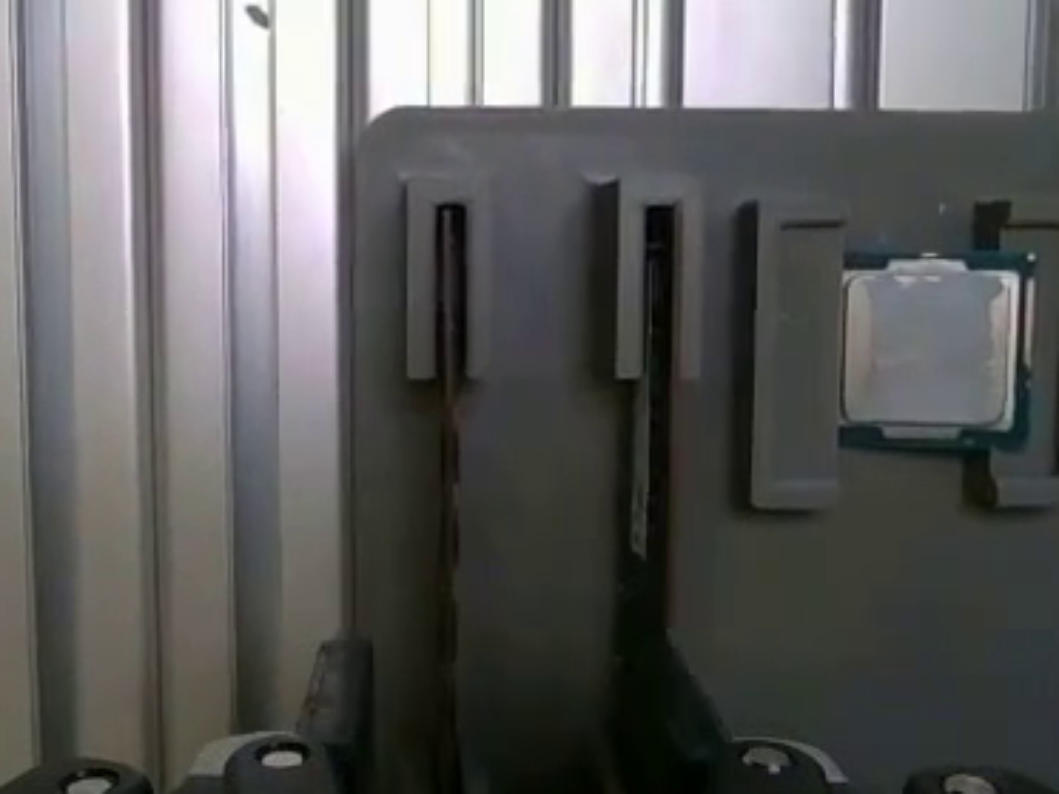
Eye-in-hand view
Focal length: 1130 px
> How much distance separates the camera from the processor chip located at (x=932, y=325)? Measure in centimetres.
20.8 centimetres
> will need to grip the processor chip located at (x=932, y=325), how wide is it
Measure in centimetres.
3.3 centimetres
